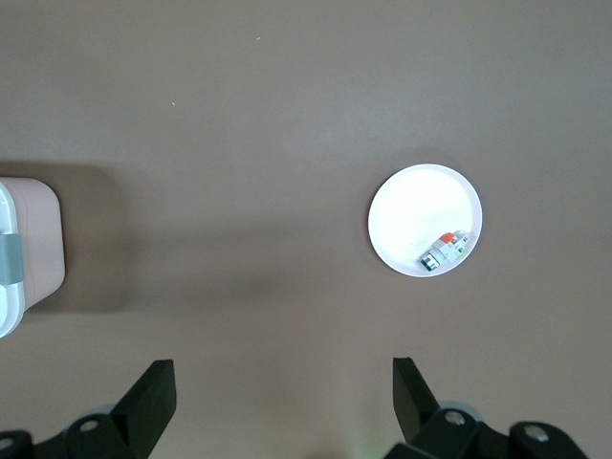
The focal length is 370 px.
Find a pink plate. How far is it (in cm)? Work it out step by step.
Location: (411, 211)
Opposite edges: (367, 220), (482, 220)
Size in the image = 482 - 367 = 115 px
Actual size ≈ 18.9 cm
Distance from the camera = focal length · actual size / size in the image = 370 · 18.9 / 115 = 60.8 cm
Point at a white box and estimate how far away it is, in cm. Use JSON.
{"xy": [19, 249], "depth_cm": 47.4}
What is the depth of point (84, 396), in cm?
66.7
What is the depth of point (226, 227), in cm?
61.6
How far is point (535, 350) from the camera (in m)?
0.655
